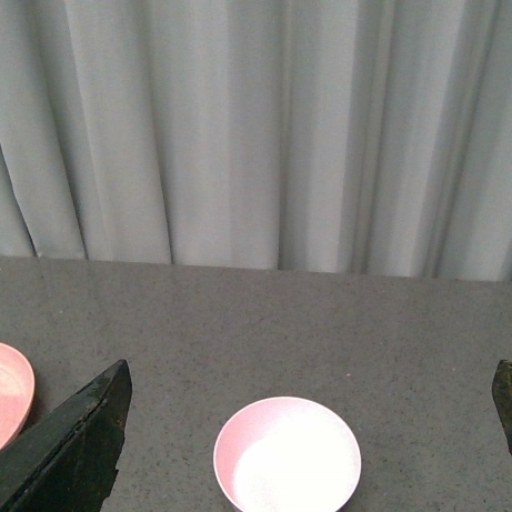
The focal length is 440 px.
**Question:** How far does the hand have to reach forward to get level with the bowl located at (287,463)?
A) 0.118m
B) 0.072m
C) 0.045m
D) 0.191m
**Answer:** D

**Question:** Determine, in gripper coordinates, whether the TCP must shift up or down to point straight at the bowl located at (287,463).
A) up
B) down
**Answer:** B

